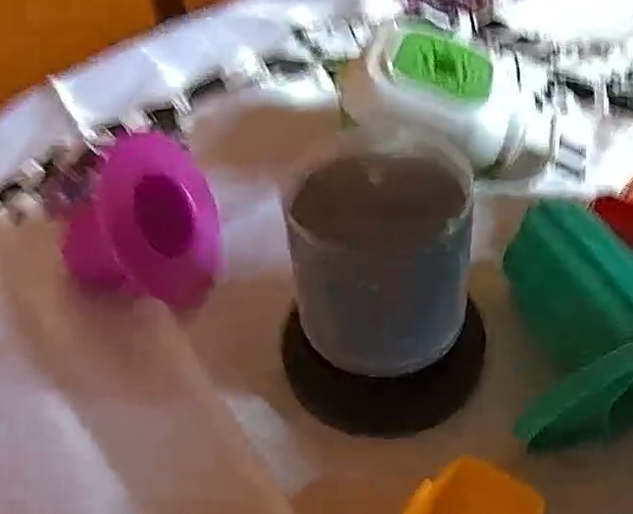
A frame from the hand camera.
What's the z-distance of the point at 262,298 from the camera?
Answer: about 7.5 in
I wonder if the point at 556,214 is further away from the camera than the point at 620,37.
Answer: no
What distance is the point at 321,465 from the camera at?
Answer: about 5.9 in
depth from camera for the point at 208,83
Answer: about 11.2 in
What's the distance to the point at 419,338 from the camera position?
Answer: about 5.4 in
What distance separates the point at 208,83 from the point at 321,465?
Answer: about 7.9 in
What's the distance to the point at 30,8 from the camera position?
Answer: about 13.1 in
